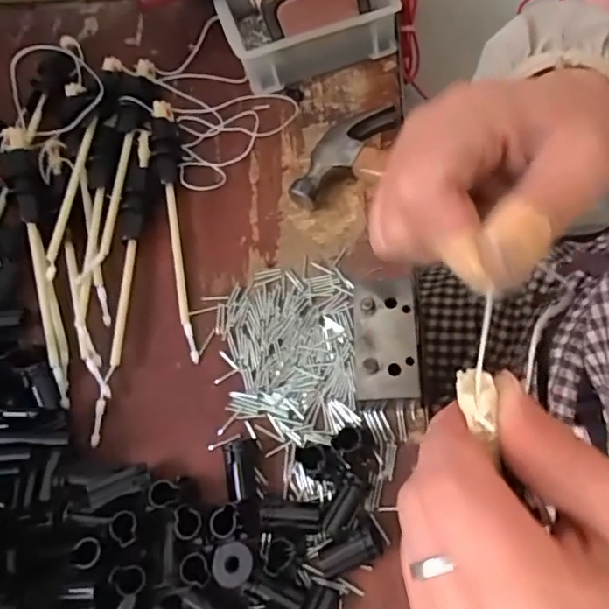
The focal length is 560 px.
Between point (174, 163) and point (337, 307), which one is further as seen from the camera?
point (174, 163)

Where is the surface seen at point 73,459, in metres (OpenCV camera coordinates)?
(-0.147, 0.098, 0.397)

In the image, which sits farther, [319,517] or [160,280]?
[160,280]

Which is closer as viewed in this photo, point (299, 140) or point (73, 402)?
point (73, 402)

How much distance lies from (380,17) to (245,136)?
0.153 m

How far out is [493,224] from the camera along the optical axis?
0.157m

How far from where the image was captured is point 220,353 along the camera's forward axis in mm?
414

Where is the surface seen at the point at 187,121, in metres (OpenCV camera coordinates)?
(-0.100, -0.161, 0.487)

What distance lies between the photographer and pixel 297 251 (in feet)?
1.421

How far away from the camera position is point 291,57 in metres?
0.458

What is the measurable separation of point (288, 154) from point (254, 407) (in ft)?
0.690

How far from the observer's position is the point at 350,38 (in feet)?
1.501

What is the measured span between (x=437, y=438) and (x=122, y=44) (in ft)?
1.730

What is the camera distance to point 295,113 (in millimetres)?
478

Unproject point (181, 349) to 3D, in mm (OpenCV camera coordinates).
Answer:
(-87, 30, 423)

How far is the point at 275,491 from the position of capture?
37.4 cm

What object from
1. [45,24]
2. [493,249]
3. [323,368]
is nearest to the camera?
[493,249]

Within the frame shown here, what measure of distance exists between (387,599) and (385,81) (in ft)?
1.305

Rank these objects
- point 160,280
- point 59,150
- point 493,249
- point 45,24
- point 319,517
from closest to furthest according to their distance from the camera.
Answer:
point 493,249
point 319,517
point 160,280
point 59,150
point 45,24

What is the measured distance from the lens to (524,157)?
169 millimetres

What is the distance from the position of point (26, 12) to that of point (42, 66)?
111 mm

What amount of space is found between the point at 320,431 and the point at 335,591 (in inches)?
3.57

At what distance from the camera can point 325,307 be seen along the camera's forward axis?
0.411 meters
